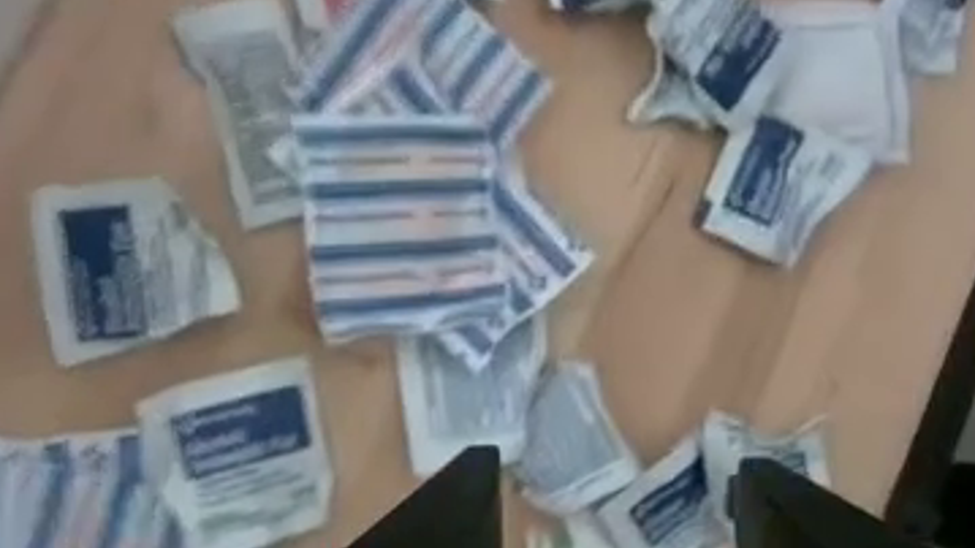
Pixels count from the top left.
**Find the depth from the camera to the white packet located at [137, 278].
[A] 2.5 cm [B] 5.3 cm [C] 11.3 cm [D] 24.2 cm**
D

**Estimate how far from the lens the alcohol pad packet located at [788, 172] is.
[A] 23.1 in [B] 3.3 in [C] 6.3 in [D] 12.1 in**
D

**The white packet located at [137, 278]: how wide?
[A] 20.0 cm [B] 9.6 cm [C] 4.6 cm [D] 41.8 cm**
C

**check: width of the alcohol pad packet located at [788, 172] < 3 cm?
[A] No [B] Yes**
A

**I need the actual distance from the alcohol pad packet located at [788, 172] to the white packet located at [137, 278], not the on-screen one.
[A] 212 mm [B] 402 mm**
A

